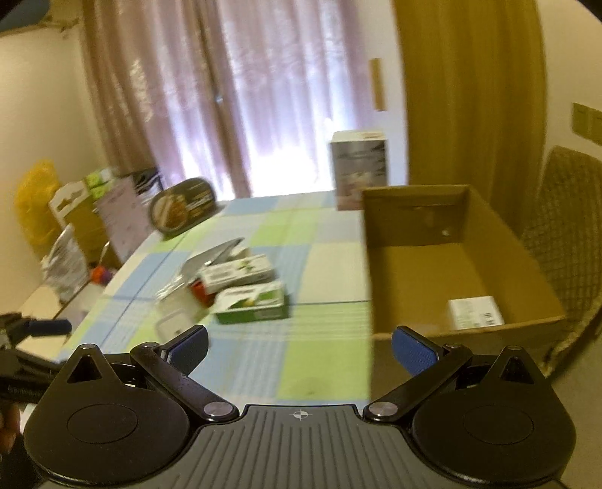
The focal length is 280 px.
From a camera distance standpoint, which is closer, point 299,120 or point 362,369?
point 362,369

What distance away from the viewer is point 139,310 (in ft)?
1.641

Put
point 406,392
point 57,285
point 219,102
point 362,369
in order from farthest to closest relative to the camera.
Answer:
1. point 219,102
2. point 57,285
3. point 362,369
4. point 406,392

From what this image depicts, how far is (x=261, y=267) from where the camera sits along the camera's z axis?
1.653 feet

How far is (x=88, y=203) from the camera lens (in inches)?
43.46

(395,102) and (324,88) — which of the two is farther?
(324,88)

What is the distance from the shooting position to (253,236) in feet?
2.160

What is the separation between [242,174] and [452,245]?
1.349m

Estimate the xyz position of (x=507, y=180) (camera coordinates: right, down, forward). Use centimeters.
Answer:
(66.9, -25.6, 69.6)

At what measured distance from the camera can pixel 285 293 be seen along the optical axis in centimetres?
48.5

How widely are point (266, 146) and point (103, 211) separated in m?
0.974

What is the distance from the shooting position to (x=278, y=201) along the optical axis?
2.645 feet

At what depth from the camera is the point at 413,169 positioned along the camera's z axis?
0.733 metres

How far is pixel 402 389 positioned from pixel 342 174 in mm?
622

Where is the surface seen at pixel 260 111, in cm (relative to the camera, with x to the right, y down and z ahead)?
(-21.7, -84.7, 143.9)

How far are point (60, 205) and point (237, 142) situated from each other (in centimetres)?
110.1

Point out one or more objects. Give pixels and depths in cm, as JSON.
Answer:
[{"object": "white packet", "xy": [475, 315], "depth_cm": 33.1}, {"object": "cardboard box", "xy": [414, 271], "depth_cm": 47.2}]

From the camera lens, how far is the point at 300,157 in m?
1.572
